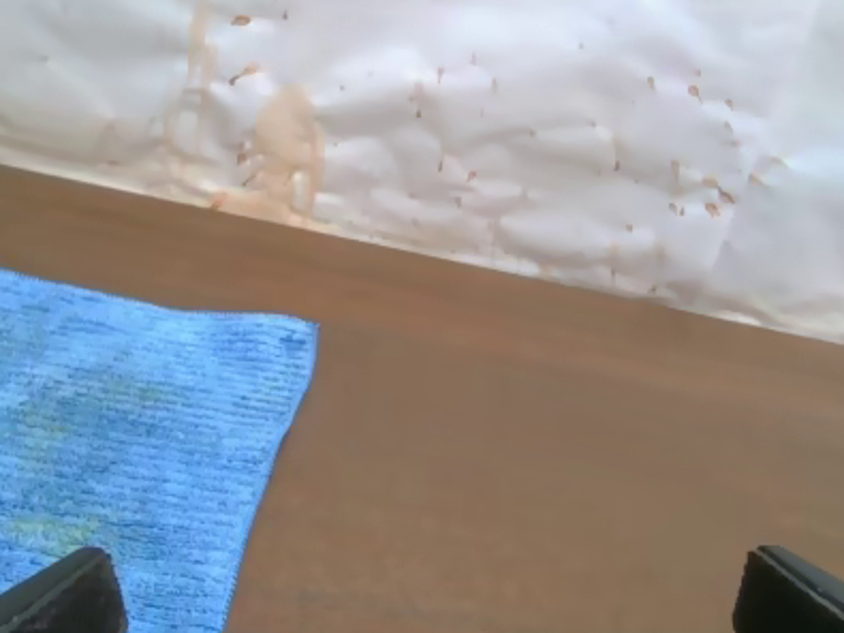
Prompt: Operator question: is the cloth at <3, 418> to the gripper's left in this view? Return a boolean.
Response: true

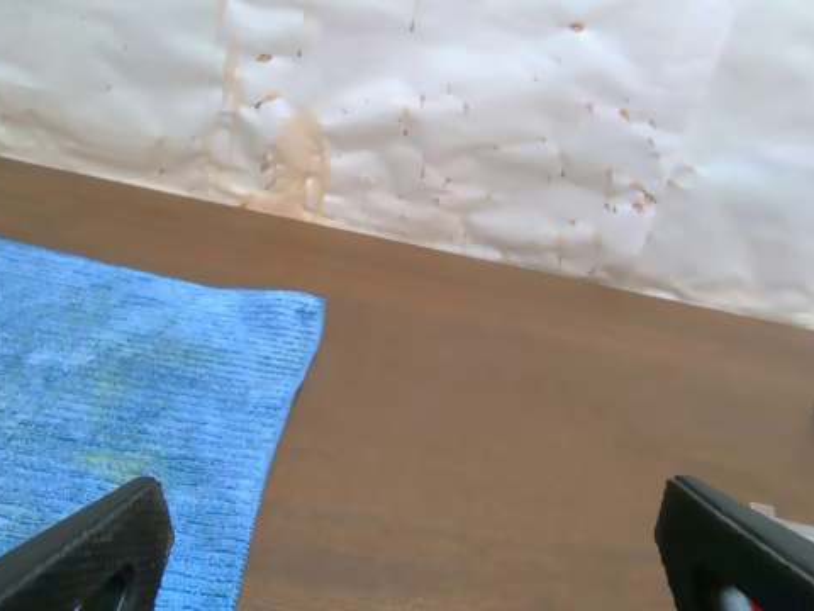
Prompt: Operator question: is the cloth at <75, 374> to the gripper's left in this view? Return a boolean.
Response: true

